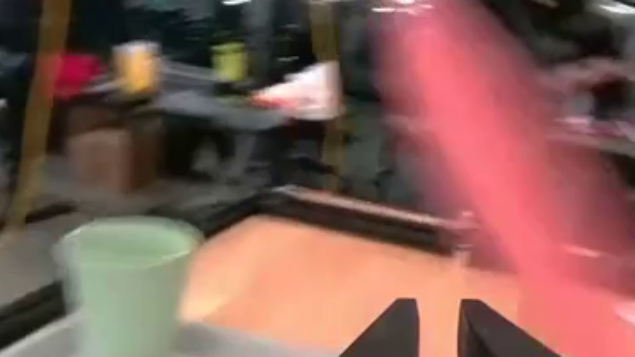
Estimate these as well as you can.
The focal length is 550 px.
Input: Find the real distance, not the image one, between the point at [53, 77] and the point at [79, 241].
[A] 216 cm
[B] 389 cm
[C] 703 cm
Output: A
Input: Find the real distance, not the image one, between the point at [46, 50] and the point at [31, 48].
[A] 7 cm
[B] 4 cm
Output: A
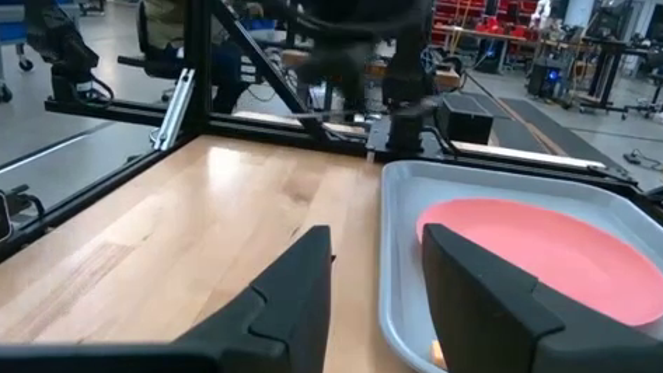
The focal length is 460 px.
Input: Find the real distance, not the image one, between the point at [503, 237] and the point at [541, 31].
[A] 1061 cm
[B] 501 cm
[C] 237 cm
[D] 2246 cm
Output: B
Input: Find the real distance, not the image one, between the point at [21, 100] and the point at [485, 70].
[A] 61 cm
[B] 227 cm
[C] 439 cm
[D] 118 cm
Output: C
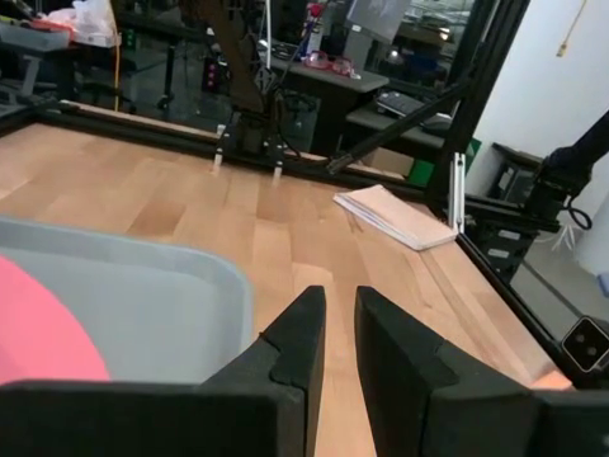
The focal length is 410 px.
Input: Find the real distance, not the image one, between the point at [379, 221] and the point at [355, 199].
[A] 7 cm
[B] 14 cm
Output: A
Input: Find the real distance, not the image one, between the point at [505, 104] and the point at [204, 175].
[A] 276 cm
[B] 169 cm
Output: A
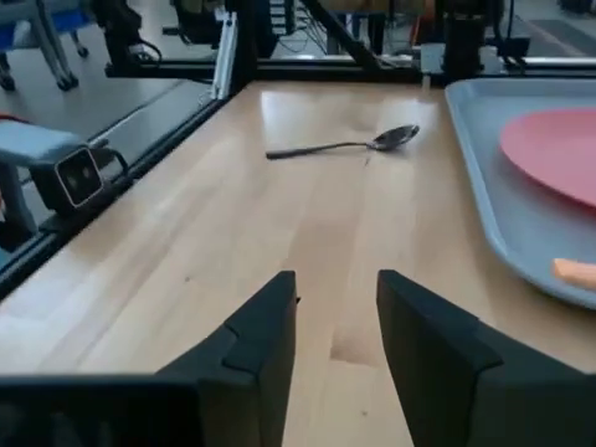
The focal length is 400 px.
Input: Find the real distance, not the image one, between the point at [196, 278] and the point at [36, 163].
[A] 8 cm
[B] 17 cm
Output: B
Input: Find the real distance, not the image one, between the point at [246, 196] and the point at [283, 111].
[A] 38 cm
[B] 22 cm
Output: B
